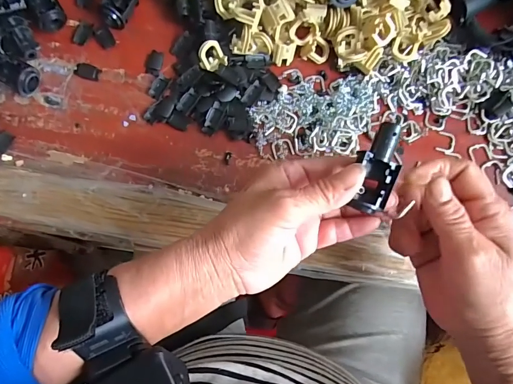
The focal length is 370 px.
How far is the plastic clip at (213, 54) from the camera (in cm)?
33.6
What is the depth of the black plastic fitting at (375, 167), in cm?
22.2
